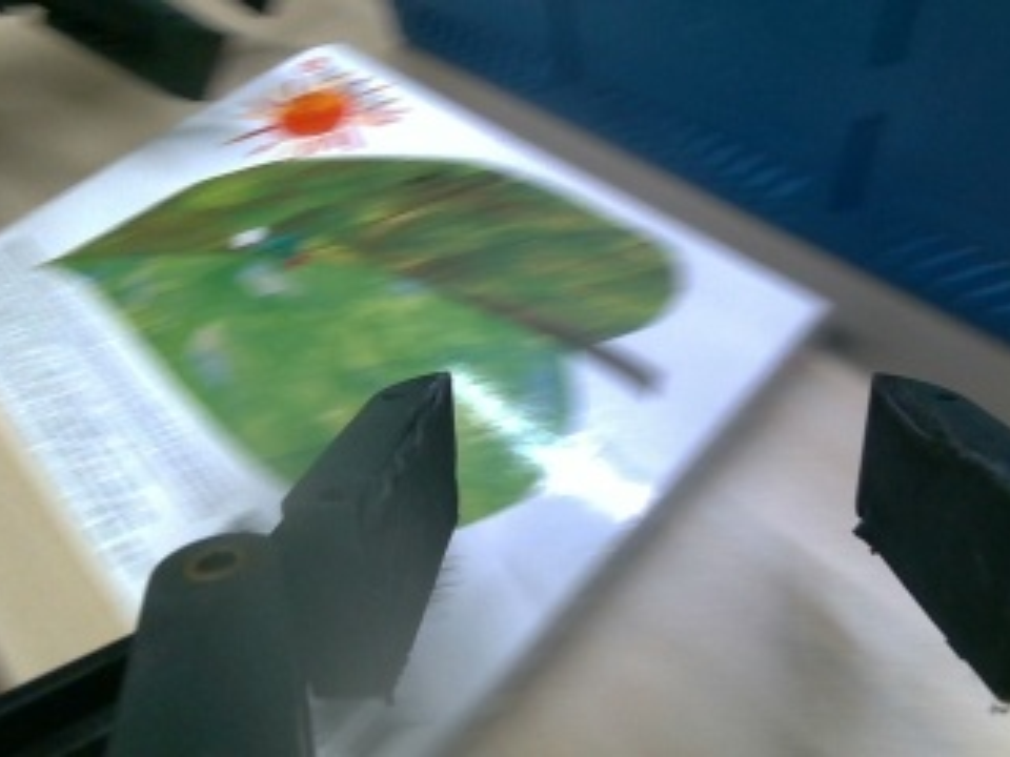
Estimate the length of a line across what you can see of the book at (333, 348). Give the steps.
True span ≈ 13.6 cm
Edge pixels: (111, 600), (518, 139)
Apparent span = √((518 - 111)² + (600 - 139)²) = 615 px
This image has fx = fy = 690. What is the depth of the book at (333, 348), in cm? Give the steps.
Distance = focal length × true span / apparent span = 690 × 13.6 / 615 = 15.3 cm
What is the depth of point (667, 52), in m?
0.154
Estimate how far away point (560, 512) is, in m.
0.127
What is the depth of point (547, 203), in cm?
16.5
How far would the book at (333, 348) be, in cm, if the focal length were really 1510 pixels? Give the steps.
Distance = focal length × true span / apparent span = 1510 × 13.6 / 615 = 33.4 cm
